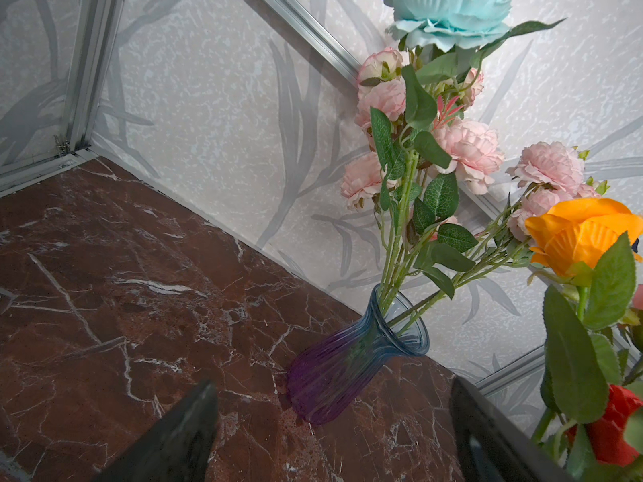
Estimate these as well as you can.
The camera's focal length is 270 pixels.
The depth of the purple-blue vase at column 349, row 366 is 0.372 m.
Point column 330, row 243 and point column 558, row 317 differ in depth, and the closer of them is point column 558, row 317.
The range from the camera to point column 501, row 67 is 0.442 m.
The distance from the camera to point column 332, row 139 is 0.522 m.
